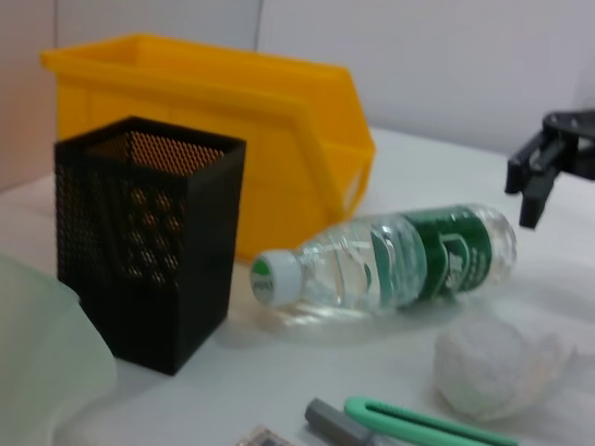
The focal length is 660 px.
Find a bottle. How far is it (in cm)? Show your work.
Pixel: (383, 262)
Edges: (377, 216), (388, 308)
Span in pixels = sqrt((388 - 377)^2 + (308 - 216)^2) = 93 px
True span: about 5.6 cm
Distance = focal length * true span / span in pixels = 660 * 5.6 / 93 = 39.7 cm
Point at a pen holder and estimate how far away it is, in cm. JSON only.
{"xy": [148, 190], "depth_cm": 30.1}
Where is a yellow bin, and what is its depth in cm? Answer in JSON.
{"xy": [295, 111], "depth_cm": 40.1}
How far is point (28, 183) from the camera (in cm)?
55.4
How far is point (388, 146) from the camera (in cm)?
76.8
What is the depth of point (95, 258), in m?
0.33
